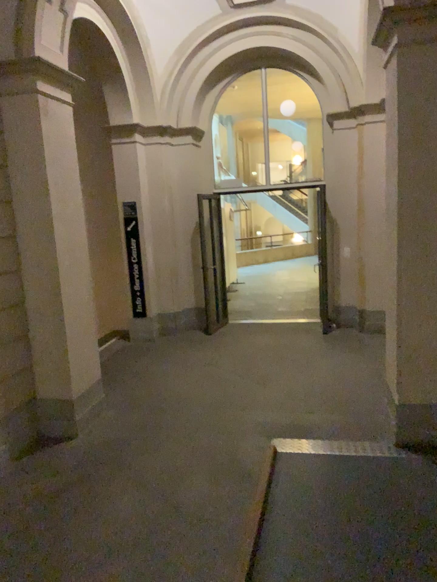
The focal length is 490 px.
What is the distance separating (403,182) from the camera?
3406 mm

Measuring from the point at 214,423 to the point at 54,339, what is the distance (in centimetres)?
157

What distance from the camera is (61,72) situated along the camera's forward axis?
4.01 metres

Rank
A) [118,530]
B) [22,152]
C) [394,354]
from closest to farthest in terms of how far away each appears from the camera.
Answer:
[118,530] < [394,354] < [22,152]

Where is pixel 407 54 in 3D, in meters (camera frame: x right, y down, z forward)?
(1.28, -1.60, 3.31)

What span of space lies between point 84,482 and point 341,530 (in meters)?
1.84

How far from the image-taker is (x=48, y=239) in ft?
13.2

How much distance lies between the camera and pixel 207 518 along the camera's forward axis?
300 centimetres

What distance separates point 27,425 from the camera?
4.02 metres

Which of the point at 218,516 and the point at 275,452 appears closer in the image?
the point at 218,516

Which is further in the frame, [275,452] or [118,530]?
[275,452]

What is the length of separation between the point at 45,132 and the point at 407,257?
9.82 ft

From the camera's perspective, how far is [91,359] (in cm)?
464

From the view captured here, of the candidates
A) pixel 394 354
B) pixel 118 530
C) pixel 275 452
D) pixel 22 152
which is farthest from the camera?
pixel 22 152

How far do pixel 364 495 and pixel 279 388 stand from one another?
2.03 meters

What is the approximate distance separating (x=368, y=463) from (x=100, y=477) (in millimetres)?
1926

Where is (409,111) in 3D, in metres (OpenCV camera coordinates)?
(1.31, -1.23, 3.35)

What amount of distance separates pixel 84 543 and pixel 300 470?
1.46 meters

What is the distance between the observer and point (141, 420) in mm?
4457

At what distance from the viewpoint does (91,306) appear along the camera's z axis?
4.66 m

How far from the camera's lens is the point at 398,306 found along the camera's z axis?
359 centimetres

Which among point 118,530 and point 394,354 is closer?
point 118,530

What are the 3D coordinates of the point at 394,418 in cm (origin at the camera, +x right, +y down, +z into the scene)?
(137, 102, 382)
